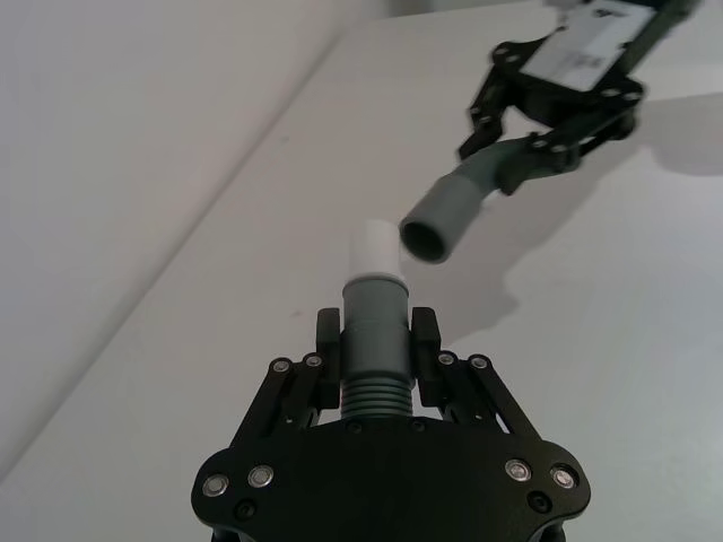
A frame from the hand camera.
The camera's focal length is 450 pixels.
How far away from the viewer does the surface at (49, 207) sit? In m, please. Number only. 0.299
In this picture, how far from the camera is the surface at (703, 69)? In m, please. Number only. 0.437
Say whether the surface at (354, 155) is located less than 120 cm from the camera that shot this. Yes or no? Yes.
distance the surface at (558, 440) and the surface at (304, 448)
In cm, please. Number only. 20.1
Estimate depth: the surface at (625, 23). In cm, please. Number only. 22.5
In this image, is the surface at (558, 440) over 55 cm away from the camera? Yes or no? No.
